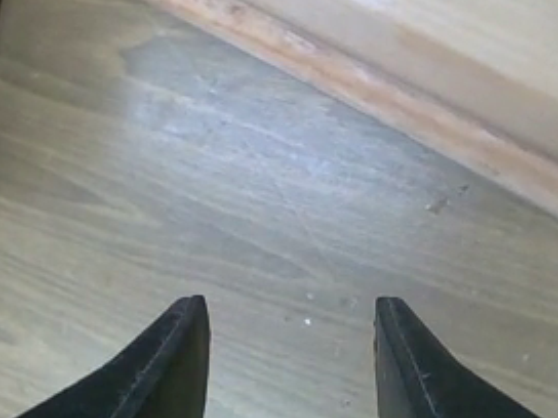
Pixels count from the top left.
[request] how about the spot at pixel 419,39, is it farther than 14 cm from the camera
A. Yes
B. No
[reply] A. Yes
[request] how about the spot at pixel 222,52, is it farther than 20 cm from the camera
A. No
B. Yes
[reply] B. Yes
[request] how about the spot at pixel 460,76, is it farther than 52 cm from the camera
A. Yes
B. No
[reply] B. No
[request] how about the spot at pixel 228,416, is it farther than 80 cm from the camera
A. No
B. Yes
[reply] A. No
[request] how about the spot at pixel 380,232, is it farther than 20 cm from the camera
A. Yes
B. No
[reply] A. Yes
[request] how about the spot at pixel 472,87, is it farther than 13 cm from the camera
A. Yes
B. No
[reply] A. Yes
